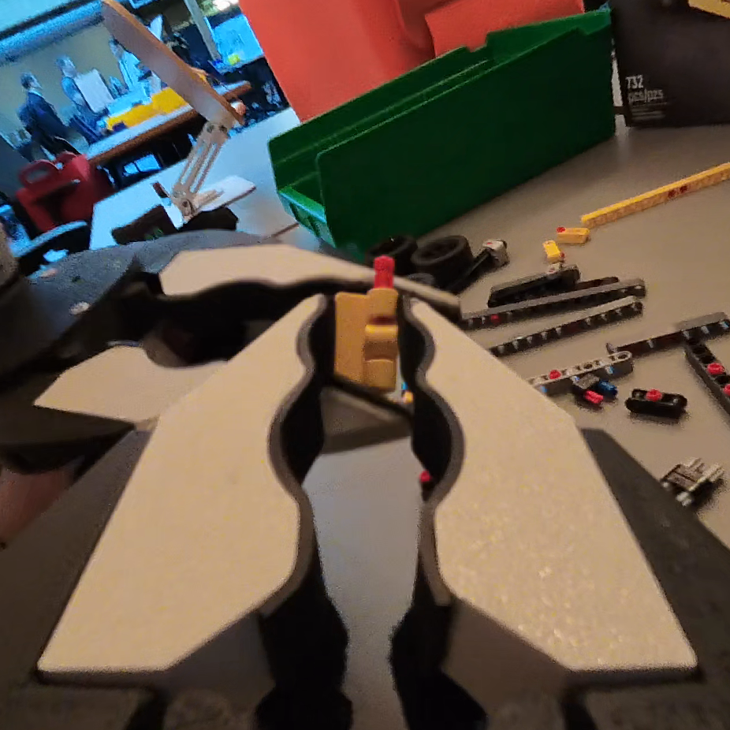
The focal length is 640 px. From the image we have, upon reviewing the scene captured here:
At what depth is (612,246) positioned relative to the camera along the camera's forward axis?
0.408 metres

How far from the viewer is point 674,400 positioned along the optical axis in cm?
26.1

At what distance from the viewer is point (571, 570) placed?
7.3cm

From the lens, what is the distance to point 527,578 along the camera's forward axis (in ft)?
0.236

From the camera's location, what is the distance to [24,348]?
0.190m

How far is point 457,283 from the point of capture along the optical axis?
17.06 inches

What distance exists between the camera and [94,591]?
2.81 inches

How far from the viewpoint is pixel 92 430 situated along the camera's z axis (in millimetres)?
155

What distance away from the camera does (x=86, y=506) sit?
8.2 cm

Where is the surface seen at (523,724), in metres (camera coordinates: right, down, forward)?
(0.015, 0.033, 0.057)
